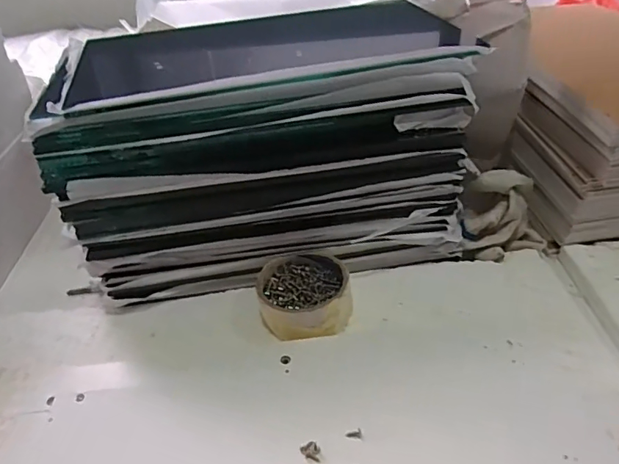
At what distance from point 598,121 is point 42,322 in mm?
560

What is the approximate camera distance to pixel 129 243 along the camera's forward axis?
0.45 m

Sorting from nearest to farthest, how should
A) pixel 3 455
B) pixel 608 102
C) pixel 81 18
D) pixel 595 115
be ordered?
pixel 3 455 < pixel 595 115 < pixel 608 102 < pixel 81 18

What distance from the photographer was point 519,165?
0.59m

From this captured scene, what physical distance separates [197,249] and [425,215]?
22.1 cm

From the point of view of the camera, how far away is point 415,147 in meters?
0.43

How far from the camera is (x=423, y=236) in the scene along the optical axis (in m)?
0.48

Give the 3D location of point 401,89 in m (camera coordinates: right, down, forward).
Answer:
(0.076, -0.118, 0.402)

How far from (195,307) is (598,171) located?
0.41 m

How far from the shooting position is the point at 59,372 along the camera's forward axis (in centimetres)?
41.2

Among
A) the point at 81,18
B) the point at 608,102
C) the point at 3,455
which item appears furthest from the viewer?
the point at 81,18

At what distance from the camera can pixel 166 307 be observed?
0.48m

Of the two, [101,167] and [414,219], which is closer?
[101,167]

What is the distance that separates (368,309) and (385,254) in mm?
63

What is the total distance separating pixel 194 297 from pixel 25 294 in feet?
0.64

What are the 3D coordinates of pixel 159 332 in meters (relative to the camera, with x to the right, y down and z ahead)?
(-0.139, 0.094, 0.452)

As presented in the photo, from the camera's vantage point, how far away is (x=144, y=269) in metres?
0.47

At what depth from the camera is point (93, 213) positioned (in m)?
0.43

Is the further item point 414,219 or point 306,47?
point 306,47

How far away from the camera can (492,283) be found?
1.552ft

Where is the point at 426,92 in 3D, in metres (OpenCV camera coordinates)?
(0.097, -0.116, 0.403)

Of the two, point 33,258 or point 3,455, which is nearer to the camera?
point 3,455

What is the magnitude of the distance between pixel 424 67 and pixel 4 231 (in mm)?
485
